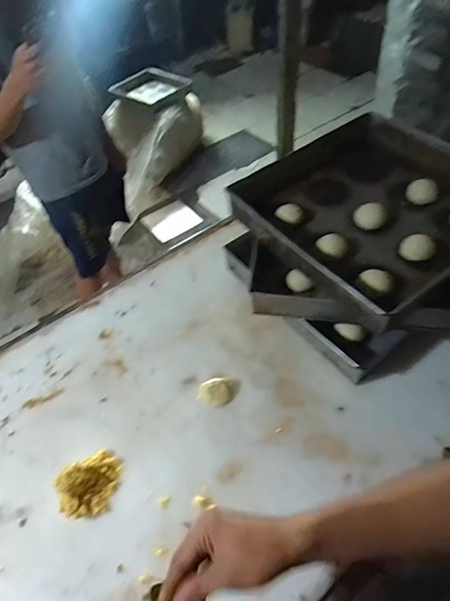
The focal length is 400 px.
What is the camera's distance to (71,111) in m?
1.38

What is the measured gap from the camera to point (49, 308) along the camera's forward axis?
2.27 meters

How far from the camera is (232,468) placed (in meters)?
0.68

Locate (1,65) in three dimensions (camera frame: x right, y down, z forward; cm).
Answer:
(-62.9, -66.2, 113.8)

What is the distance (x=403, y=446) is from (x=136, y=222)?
88.26 inches

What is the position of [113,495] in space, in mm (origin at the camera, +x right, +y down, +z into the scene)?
(-185, 322, 668)

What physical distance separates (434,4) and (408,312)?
1.61 metres

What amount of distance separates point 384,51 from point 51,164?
6.701ft

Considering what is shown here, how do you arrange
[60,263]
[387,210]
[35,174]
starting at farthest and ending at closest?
[60,263]
[35,174]
[387,210]

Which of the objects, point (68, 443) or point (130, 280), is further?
point (130, 280)

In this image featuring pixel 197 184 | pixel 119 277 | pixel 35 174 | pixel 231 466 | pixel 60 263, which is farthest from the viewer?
pixel 197 184

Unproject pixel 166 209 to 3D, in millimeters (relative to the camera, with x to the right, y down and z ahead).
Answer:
(-378, -584, 2601)

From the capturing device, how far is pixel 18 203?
2209 mm

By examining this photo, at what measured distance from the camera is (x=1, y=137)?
49.52 inches

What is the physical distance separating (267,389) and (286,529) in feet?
1.17

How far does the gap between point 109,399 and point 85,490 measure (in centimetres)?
16.7

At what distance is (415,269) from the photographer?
0.72 metres

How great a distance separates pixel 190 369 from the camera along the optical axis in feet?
2.64

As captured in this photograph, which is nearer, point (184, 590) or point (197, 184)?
point (184, 590)

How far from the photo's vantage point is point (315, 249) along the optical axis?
2.383 feet

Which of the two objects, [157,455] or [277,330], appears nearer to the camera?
[157,455]

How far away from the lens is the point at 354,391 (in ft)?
2.39

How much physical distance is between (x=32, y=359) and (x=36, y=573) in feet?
1.32
